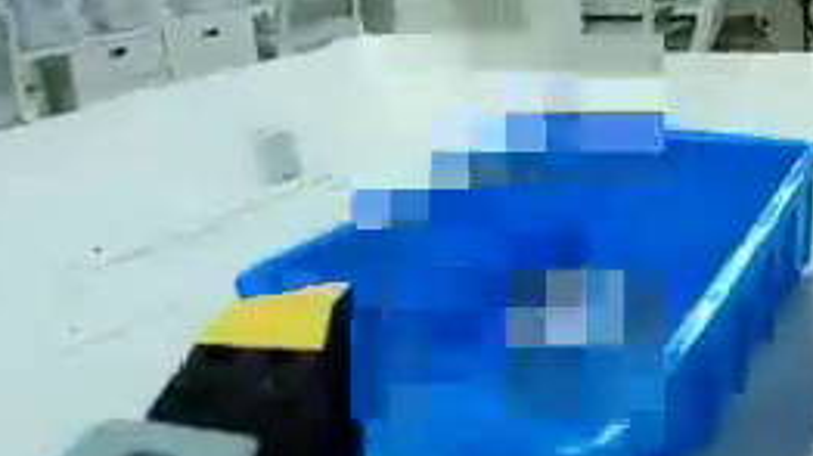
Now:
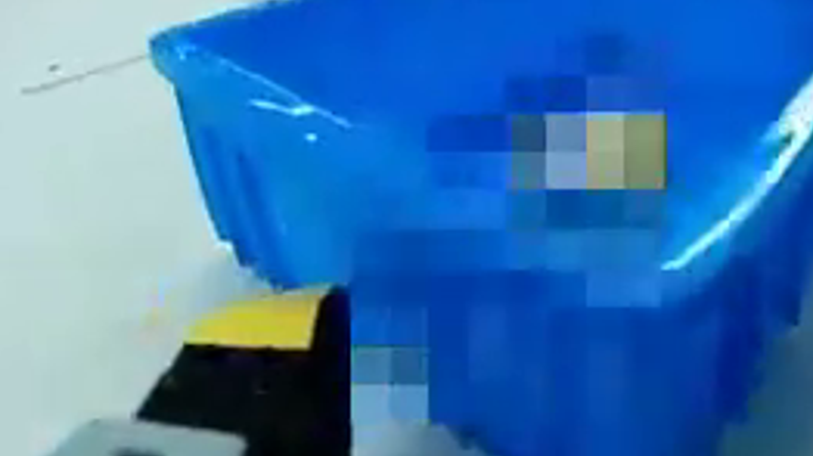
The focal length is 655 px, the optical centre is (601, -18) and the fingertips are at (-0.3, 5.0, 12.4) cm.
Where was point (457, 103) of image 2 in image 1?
[447, 298]
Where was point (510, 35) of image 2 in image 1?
[491, 240]
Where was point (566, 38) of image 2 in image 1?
[537, 236]
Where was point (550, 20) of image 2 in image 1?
[525, 224]
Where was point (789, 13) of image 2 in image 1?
[729, 190]
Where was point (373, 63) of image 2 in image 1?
[378, 269]
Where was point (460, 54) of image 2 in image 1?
[450, 258]
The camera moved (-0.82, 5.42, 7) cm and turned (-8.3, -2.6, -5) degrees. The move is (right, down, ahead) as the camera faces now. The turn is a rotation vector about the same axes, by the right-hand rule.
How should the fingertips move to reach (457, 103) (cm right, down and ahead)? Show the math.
Same point in image 1: (447, 298)
Lens distortion: too large to triangulate
Estimated depth ≈ 25.0 cm
Right of the camera ≈ -5.7 cm
Down from the camera ≈ 4.8 cm
From the fingertips = (right, down, depth) - fingertips = (-5.7, 4.8, 25.0) - (-0.3, 5.0, 12.4) = (-5.4, -0.2, 12.6) cm
Would closing now pinch that exact spot? no
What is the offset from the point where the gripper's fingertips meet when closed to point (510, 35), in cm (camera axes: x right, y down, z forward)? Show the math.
Same point in image 1: (491, 240)
Lens distortion: too large to triangulate
Estimated depth ≈ 27.7 cm
Right of the camera = (x - centre x) * depth / focal length = (510 - 601) * 27.7 / 655 = -3.8 cm
Down from the camera = (y - centre y) * depth / focal length = (35 - (-18)) * 27.7 / 655 = 2.2 cm
From the fingertips = (right, down, depth) - fingertips = (-3.8, 2.2, 27.7) - (-0.3, 5.0, 12.4) = (-3.5, -2.8, 15.3) cm
Would closing now pinch that exact spot? no
